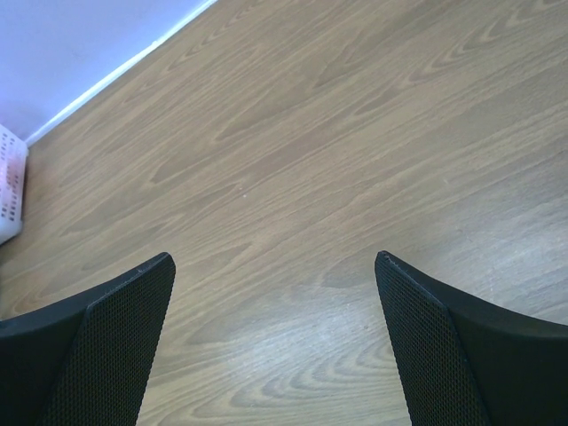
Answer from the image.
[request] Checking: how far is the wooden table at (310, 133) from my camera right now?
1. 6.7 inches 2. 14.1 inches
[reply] 2. 14.1 inches
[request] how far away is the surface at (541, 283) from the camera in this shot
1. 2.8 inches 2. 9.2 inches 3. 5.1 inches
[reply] 2. 9.2 inches
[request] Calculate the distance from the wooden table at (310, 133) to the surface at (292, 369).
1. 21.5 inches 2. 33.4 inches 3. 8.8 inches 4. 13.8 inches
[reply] 3. 8.8 inches
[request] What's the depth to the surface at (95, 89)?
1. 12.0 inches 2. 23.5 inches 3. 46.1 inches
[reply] 2. 23.5 inches
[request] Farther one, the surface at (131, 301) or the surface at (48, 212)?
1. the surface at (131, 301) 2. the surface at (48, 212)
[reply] 2. the surface at (48, 212)
